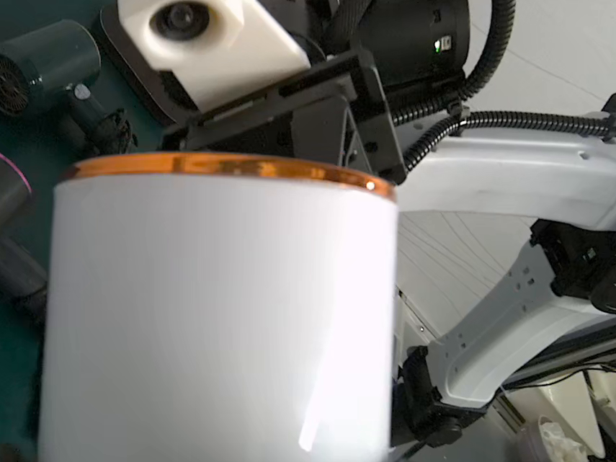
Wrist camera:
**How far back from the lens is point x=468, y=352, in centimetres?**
It's roughly 51.4cm from the lens.

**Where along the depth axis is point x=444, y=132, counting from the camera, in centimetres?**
29.1cm from the camera.

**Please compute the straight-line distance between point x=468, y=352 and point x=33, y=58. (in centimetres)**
About 49.7cm.

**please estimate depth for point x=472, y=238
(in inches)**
It's roughly 33.9in from the lens.

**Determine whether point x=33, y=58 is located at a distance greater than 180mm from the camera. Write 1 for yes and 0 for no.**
1

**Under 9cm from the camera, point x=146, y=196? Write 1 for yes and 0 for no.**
1

